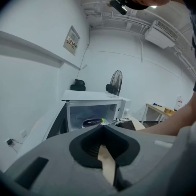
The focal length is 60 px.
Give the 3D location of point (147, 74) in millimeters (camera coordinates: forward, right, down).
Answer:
(1379, 1545, -730)

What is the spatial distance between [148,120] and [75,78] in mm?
2840

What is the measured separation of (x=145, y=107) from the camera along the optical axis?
1597 millimetres

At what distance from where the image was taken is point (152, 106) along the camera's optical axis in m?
1.312

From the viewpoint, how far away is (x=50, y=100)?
0.939 metres

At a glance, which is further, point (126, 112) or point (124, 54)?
point (124, 54)

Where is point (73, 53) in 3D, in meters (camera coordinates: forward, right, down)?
(1.045, -0.562, -0.989)

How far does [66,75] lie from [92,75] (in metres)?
0.732

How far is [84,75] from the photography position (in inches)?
64.85

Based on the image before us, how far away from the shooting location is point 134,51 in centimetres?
128.9

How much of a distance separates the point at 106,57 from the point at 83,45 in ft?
2.439

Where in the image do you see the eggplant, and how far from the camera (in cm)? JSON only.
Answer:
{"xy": [92, 122], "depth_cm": 35.7}

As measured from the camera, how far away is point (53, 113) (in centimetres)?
11.2

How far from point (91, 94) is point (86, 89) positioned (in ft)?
4.446

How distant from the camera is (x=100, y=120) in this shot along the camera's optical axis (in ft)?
1.266

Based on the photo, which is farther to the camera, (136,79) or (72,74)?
(136,79)

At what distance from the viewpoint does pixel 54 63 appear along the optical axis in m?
0.829
